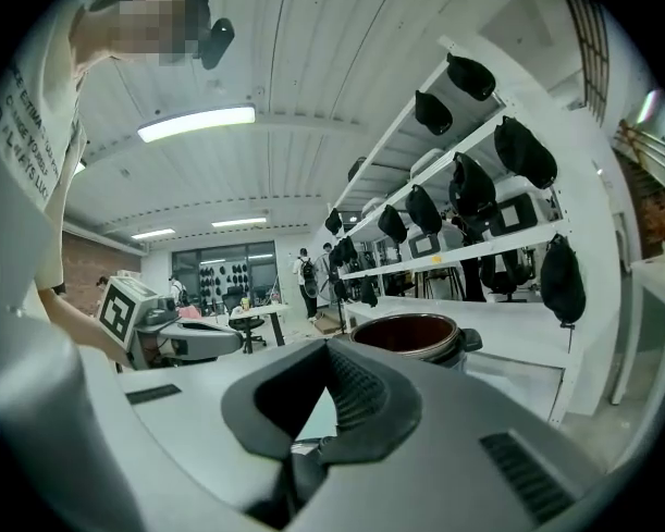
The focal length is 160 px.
Q: Which is closer to the camera if you compare the surface at (278, 192) and the cooker seen at (407, 336)? Answer in a sentence.
A: Depth-wise, of the surface at (278, 192) and the cooker seen at (407, 336), the nearer is the cooker seen at (407, 336).
Q: How far is the cooker seen at (407, 336) to the surface at (202, 175)? Roughly is fine. Answer in a sentence.
A: In the real scene, the cooker seen at (407, 336) and the surface at (202, 175) are separated by 3.3m, point to point.
Q: Farther one, the surface at (333, 108) or the surface at (237, 255)? Answer in a sentence.
A: Between the surface at (333, 108) and the surface at (237, 255), the greater distance from the camera belongs to the surface at (237, 255).
